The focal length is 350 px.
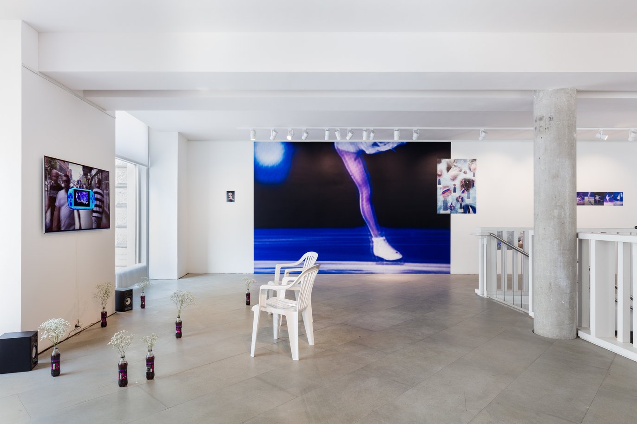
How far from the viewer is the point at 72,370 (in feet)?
10.7

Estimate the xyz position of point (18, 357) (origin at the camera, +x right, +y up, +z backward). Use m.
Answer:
(-2.80, -1.36, -3.23)

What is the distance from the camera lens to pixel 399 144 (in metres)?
8.69

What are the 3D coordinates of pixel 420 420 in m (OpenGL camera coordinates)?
(0.72, -1.47, -2.44)

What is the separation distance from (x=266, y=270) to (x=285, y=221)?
131 cm

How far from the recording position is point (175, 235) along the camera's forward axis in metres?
7.84

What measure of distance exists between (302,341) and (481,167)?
6.71 metres

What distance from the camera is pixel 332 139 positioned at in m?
8.47

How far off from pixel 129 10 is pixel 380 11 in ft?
7.93

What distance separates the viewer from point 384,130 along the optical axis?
7.75 metres

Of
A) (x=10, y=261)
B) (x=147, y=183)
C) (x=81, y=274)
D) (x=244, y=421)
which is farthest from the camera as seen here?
(x=147, y=183)

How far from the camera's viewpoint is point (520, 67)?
12.4 ft

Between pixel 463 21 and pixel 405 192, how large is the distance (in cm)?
541

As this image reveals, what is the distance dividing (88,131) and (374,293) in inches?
208

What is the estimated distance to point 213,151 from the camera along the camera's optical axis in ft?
28.3

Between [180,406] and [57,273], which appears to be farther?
[57,273]

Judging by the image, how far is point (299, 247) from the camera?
869 cm

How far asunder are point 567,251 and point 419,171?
484cm

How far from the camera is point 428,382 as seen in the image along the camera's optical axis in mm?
3013

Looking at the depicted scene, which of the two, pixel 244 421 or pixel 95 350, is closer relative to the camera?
pixel 244 421

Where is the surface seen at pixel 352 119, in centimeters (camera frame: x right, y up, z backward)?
(64, 174, -652)

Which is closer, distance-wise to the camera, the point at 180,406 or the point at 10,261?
the point at 180,406

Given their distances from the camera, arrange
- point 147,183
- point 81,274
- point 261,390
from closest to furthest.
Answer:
point 261,390 → point 81,274 → point 147,183
